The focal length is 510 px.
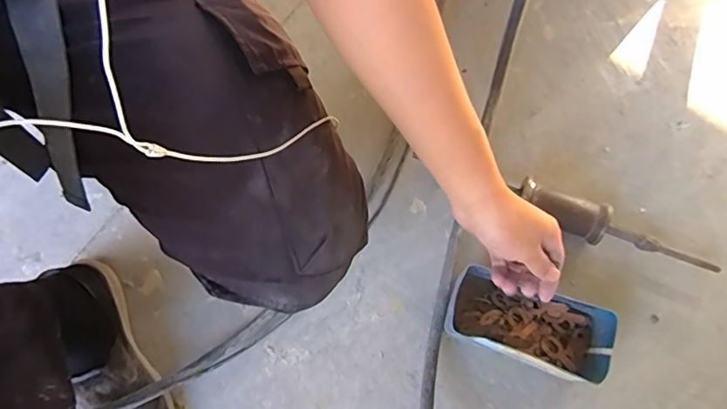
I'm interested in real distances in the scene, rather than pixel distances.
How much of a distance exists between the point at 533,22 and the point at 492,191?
37.1cm

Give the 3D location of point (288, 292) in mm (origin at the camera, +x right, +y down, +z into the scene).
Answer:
(-59, 70, 407)

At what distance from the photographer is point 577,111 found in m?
0.680

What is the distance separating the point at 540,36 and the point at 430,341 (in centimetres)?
44.0

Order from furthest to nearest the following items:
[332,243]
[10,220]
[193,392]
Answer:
[10,220] → [193,392] → [332,243]

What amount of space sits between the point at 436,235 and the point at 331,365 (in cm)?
20.5

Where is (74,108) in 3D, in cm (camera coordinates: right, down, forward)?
(-21.6, -7.2, 38.2)

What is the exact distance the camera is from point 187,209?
1.262 feet

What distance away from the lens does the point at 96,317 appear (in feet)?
1.838

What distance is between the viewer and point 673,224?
2.085 feet

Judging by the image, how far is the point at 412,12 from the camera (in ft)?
1.202

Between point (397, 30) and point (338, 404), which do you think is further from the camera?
point (338, 404)

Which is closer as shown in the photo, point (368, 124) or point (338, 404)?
point (338, 404)

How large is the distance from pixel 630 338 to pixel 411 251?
28.0 cm

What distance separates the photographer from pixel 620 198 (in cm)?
64.9

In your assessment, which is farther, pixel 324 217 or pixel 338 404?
pixel 338 404

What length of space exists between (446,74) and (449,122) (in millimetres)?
40

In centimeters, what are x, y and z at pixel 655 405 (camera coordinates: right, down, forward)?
(33.7, 23.2, 58.8)

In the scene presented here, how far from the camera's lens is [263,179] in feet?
1.239

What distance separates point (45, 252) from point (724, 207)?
34.14 inches

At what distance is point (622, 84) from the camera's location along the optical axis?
685mm

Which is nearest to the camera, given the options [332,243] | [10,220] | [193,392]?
[332,243]

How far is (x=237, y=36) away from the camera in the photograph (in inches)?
14.78
